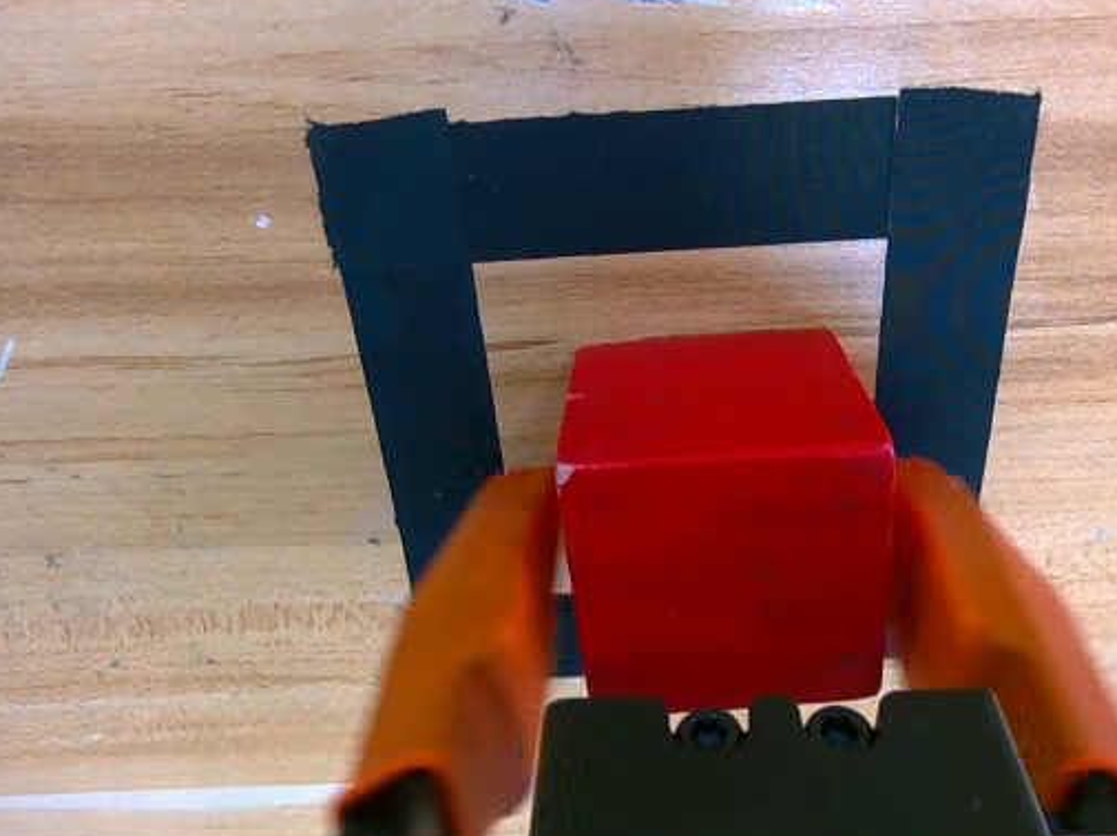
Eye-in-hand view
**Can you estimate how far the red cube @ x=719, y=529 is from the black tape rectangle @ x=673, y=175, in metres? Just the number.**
0.052

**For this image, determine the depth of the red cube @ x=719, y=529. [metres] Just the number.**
0.108

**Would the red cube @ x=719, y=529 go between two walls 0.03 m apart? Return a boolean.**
False

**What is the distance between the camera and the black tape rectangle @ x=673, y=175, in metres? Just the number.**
0.125

